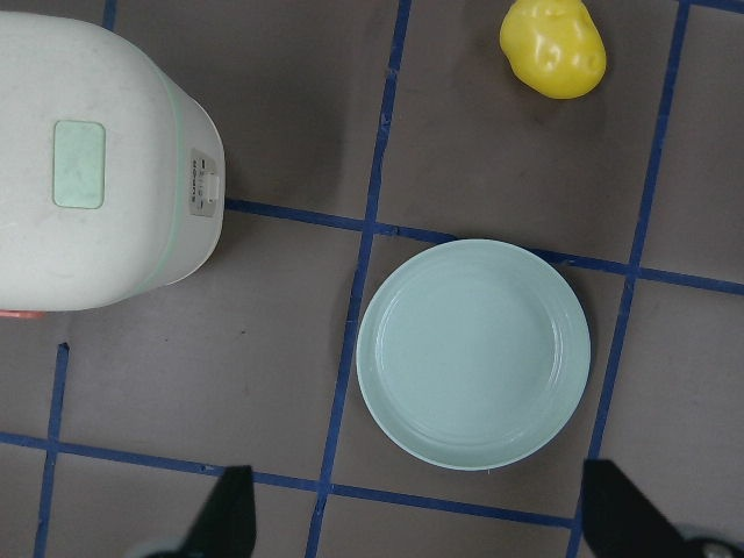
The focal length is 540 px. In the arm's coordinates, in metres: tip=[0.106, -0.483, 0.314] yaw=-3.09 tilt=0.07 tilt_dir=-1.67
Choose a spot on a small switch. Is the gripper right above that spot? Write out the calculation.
Small switch: pixel (209, 183)
Spot straight below the gripper: (386, 335)
Offset right in the picture ≈ -0.128 m
Offset up in the picture ≈ 0.124 m
Picture right, in the arm's axes = (cos(yaw), sin(yaw)) = (cos(-3.09), sin(-3.09)) = (-0.999, -0.052)
Picture up, in the arm's axes = (-sin(yaw), cos(yaw)) = (0.052, -0.999)
Move = offset right * picture right + offset up * picture up = -0.128 * (-0.999, -0.052) + 0.124 * (0.052, -0.999) = (0.134, -0.117) m
Goal = tip + move = (0.106, -0.483) + (0.134, -0.117) = (0.240, -0.600) m
Length of the move = sqrt(0.134^2 + (-0.117)^2) = 0.178 m
Lined up (within 0.02 m)? 0.178 >= 0.02, so no
